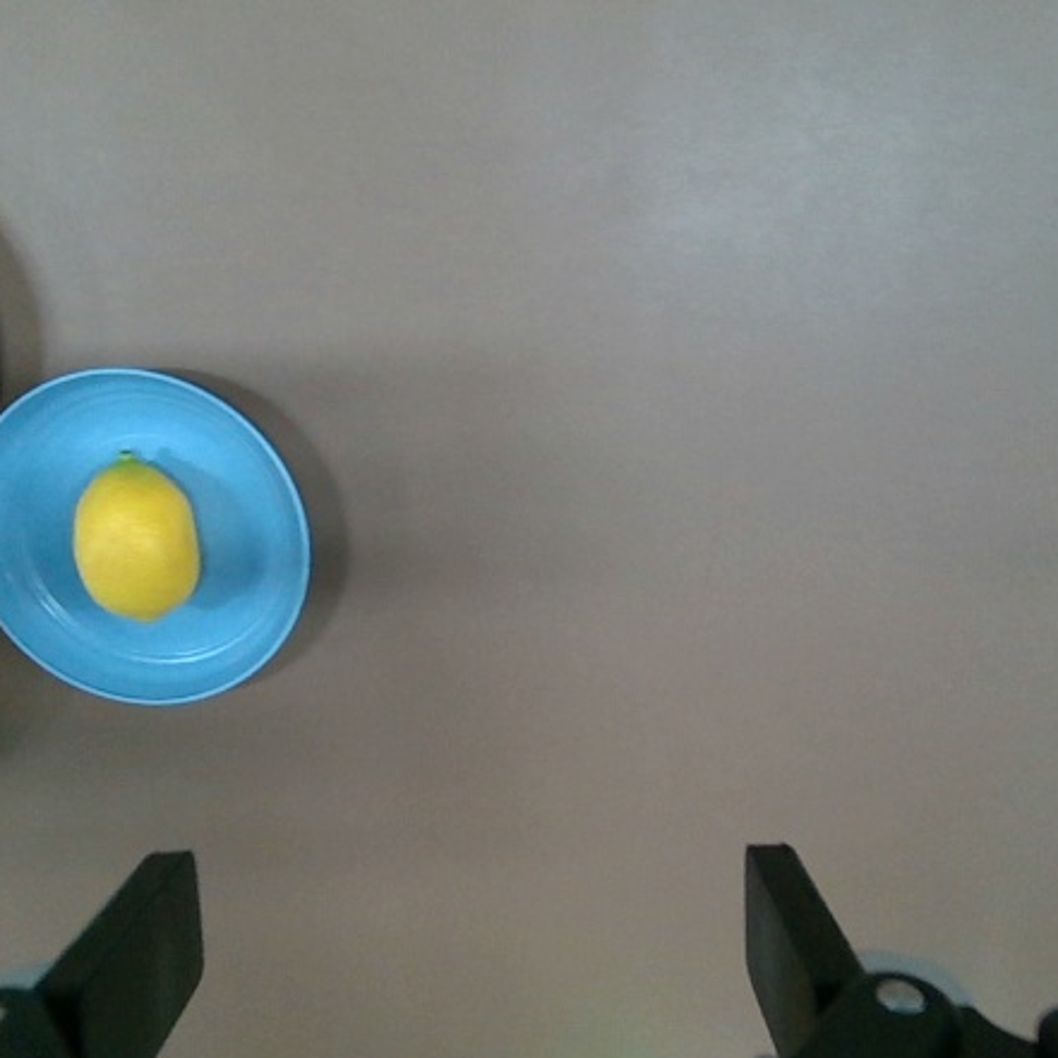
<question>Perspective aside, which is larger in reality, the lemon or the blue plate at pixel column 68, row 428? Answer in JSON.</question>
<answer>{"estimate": "blue plate"}</answer>
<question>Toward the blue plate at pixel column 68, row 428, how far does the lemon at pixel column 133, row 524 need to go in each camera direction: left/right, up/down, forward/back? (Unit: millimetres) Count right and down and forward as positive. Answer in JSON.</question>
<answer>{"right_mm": -54, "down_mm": -54, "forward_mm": 38}</answer>
